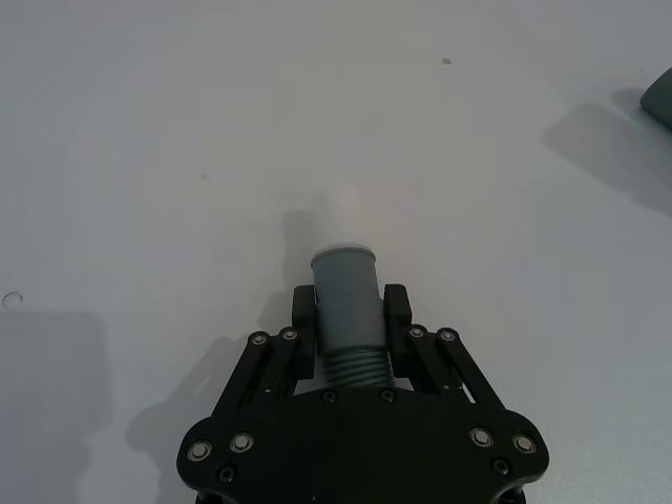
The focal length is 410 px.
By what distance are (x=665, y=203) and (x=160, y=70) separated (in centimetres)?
28.3

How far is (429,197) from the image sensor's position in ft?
0.665

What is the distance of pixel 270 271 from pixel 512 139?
0.155 m

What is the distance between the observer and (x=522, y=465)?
0.312 feet

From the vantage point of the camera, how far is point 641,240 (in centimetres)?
21.3

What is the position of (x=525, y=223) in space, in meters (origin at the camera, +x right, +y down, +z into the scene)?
(0.095, -0.015, 0.205)

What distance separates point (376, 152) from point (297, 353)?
0.370 feet

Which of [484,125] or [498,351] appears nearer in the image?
[498,351]

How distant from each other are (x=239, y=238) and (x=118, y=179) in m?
0.064

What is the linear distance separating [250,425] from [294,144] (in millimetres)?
142

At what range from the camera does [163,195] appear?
18.8 centimetres

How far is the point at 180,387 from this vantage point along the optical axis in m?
0.151

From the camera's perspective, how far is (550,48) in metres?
0.274

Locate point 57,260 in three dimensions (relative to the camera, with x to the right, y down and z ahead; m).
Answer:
(-0.114, 0.003, 0.168)

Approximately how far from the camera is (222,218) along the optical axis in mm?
186

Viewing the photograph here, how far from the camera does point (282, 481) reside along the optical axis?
0.300 ft

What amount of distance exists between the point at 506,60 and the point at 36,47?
0.882ft

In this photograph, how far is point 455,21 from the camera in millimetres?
268

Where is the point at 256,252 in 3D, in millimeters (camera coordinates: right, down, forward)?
(-34, 0, 181)
